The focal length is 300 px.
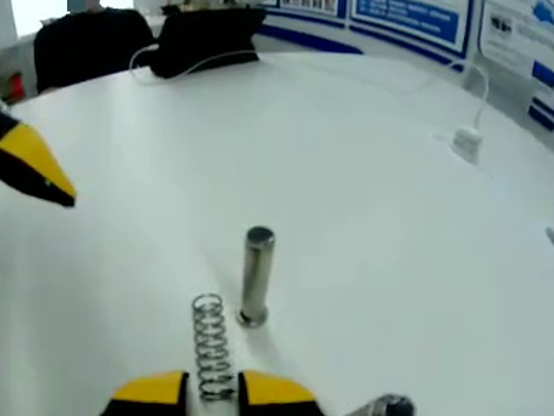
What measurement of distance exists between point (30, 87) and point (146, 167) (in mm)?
4509

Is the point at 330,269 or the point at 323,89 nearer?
the point at 330,269

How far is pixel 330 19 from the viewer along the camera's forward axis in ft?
8.475

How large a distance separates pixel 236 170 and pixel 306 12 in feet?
11.073

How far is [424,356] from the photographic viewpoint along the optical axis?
0.136 meters

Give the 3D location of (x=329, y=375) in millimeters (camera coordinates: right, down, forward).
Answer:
(28, 78, 126)

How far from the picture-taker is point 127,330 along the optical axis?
128 mm

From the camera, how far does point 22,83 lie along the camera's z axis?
2710 millimetres

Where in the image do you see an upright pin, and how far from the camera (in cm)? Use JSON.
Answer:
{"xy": [254, 270], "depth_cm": 11.6}

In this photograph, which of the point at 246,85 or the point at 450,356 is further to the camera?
the point at 246,85

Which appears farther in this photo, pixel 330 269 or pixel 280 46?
pixel 280 46

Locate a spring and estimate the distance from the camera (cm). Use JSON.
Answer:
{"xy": [210, 333], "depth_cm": 13.4}

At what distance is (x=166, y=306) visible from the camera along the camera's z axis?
14.4cm

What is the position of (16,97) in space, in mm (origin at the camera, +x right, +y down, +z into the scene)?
(-3497, -1679, 2803)

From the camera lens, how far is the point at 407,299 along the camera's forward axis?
0.165 m

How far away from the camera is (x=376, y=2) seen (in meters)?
2.034

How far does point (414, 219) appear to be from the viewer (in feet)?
0.738

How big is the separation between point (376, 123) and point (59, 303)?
38.5cm

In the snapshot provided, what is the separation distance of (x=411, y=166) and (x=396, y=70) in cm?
58.0
